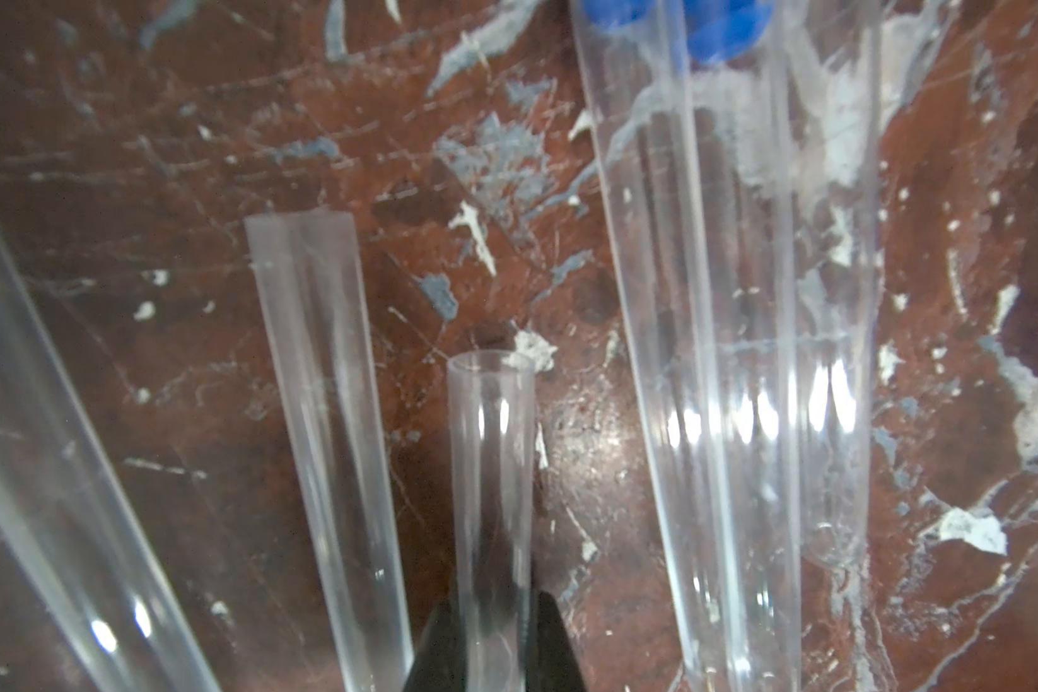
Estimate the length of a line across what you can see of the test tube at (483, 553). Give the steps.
Real size ~ 1.6 cm
Opposite edges: (456, 554), (529, 553)
Size in pixels = sqrt((529 - 456)**2 + (554 - 553)**2) = 73 px
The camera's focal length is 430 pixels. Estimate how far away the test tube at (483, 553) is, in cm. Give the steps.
Distance = focal length * real size / size in pixels = 430 * 1.6 / 73 = 9.4 cm
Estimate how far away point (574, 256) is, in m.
0.079
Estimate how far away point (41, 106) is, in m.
0.062
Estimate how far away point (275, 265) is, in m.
0.072
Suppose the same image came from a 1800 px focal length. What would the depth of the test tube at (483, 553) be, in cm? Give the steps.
Distance = focal length * real size / size in pixels = 1800 * 1.6 / 73 = 39.5 cm
